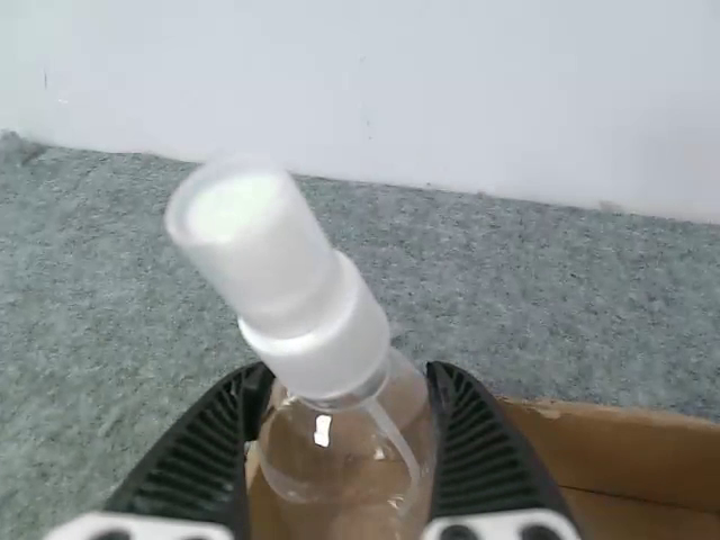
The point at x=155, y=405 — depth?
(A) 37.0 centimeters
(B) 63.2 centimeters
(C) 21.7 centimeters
C

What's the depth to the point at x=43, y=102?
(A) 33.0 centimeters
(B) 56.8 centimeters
A

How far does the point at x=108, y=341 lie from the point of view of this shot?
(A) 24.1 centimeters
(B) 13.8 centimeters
A

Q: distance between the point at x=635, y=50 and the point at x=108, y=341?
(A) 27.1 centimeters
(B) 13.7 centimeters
A

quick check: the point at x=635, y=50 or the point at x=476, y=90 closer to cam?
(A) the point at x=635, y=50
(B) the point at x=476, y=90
A

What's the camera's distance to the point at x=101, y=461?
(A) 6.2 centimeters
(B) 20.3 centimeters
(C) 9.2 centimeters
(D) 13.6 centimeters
B

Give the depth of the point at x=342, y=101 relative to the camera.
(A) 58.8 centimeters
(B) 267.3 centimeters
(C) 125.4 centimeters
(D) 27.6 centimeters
D

